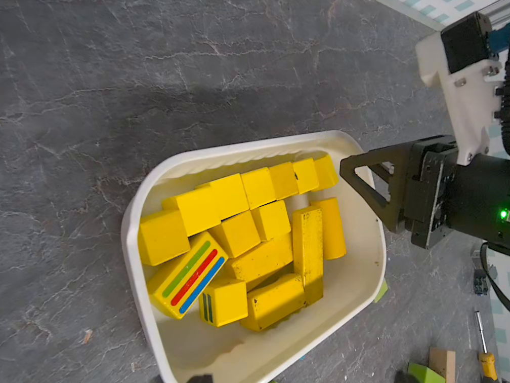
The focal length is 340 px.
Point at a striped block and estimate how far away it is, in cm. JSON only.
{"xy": [175, 286], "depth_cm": 24.1}
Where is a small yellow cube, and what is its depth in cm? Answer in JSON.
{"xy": [162, 236], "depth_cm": 23.8}
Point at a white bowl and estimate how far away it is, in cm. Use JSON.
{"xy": [243, 356], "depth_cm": 27.4}
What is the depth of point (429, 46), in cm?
24.4
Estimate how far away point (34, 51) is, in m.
0.225
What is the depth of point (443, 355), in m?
0.510
